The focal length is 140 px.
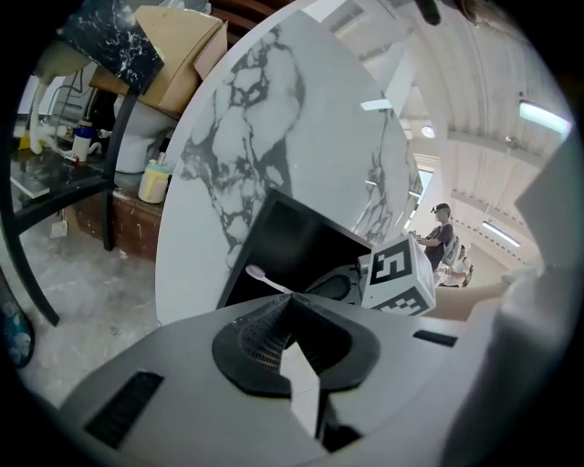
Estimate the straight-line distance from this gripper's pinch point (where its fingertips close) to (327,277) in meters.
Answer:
0.139

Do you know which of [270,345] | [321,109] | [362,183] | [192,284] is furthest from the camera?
[362,183]

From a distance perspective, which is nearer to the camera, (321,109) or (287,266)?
(321,109)

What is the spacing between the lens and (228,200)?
12.7cm

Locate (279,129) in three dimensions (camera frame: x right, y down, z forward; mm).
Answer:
(-10, -96, 115)

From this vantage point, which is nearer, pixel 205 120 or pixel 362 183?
pixel 205 120

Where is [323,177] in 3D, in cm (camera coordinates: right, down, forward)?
(4.0, -6.3, 15.6)

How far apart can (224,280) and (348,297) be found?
7.02 inches

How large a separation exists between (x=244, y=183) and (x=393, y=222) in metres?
0.318

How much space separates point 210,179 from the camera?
0.112 m

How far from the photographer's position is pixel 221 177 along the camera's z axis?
11.6cm

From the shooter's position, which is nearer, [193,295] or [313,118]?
[313,118]

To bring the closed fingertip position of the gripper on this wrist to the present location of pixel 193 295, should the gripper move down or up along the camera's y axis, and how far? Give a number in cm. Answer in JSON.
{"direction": "down", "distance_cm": 3.9}

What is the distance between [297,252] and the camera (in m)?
0.186

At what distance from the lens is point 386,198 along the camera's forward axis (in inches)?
8.78

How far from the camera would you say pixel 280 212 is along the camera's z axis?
15.0cm

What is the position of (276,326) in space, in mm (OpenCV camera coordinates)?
(-10, 66, 83)

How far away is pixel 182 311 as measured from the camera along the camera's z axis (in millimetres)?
162

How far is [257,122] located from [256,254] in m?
0.140

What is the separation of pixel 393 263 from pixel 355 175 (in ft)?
0.405

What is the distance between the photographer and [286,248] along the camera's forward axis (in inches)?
6.92

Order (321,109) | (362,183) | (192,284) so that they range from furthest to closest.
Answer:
(362,183) > (192,284) > (321,109)

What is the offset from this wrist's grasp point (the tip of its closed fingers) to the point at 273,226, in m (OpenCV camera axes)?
(-0.027, -0.057, 0.045)

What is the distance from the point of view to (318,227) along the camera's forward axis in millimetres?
179

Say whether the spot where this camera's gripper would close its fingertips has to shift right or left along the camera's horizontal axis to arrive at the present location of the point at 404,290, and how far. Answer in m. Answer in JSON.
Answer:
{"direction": "right", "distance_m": 0.104}

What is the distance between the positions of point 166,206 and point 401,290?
0.797 feet

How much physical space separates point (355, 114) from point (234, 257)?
23.4cm
